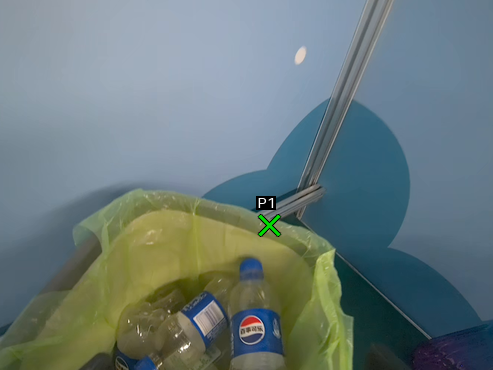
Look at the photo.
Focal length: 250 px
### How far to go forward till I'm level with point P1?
17.3 cm

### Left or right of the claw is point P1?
right

